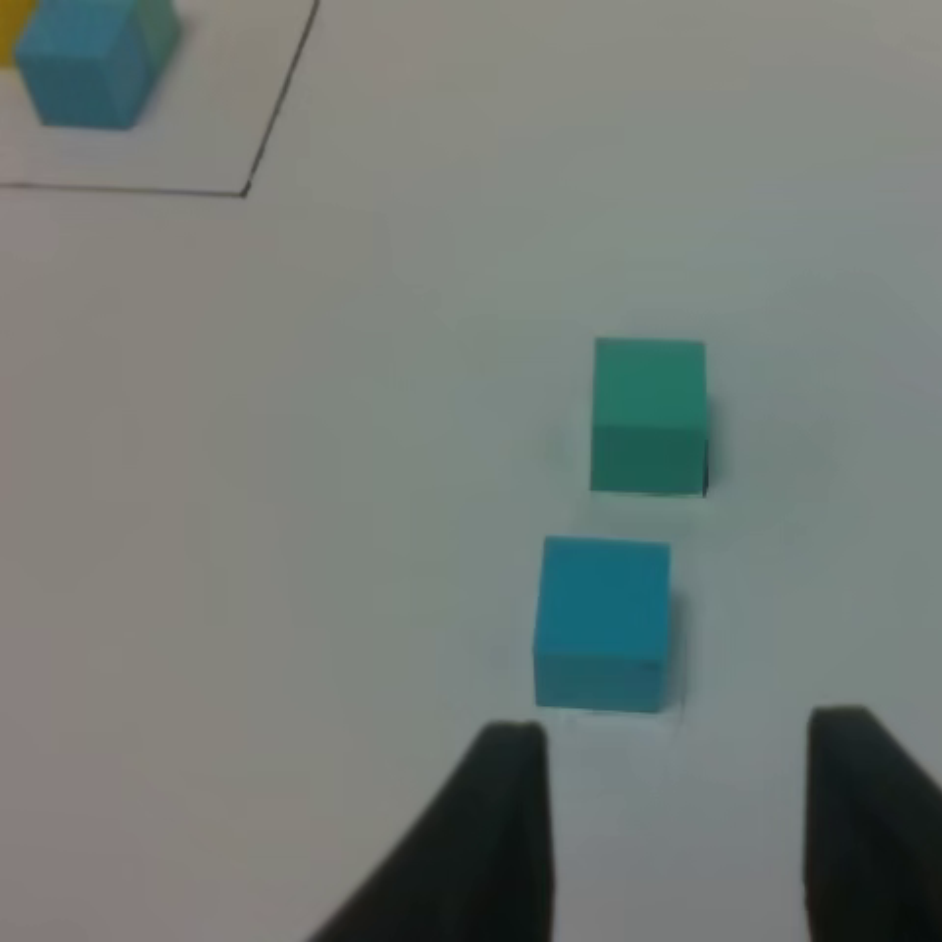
Query: Give the pixel coordinates of any teal-green cube.
Result: (648, 415)
Query: Where in the image do you see a sky-blue cube, and how far from the camera (in centimetres)?
Result: (607, 621), 36 cm
